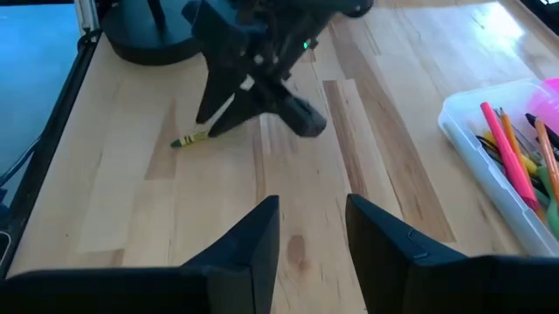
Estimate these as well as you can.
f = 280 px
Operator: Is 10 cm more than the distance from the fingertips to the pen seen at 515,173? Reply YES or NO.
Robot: NO
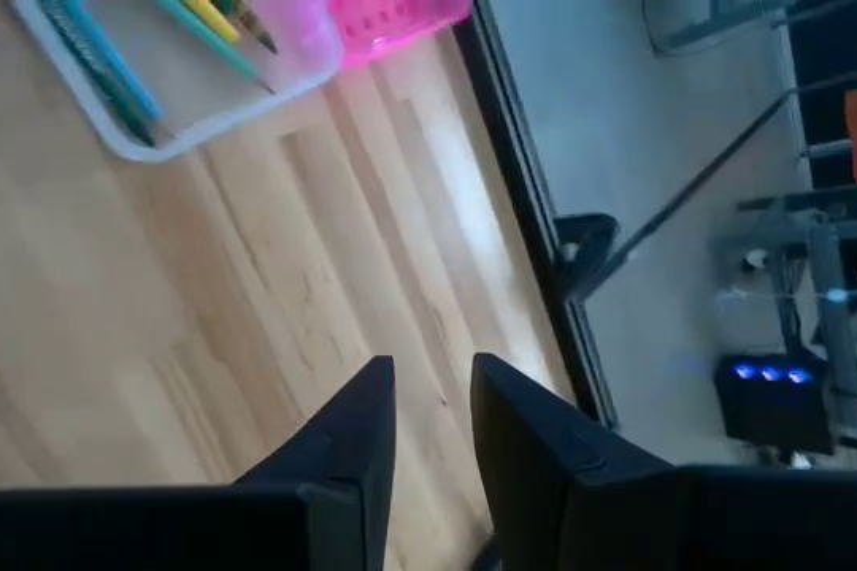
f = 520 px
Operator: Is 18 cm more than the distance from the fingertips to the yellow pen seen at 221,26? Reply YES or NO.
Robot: NO
